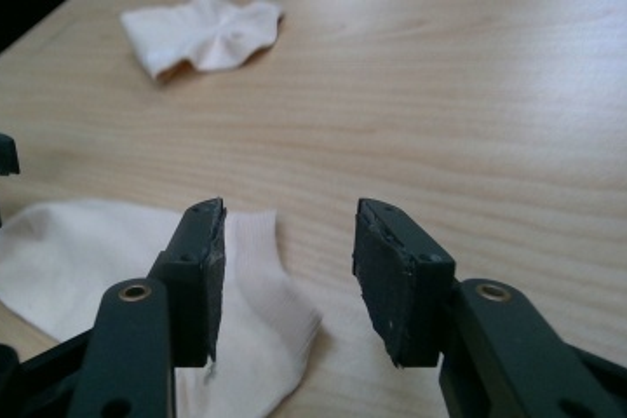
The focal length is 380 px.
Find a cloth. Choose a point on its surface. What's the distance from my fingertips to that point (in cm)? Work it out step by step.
Where the fingertips would meet: at (290, 230), depth ≈ 11.2 cm
Cloth: at (206, 33), depth ≈ 27.9 cm
Forward = object depth - fingertip depth = 27.9 - 11.2 = 16.7 cm
Right of the fingertips ≈ -4.9 cm
Down from the fingertips ≈ -13.5 cm
Straight-line distance = sqrt(forward^2 + right^2 + down^2) = sqrt(16.7^2 + (-4.9)^2 + (-13.5)^2) = 22.0 cm
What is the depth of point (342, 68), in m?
0.221
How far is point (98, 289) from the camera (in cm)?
16.7
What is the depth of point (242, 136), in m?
0.211
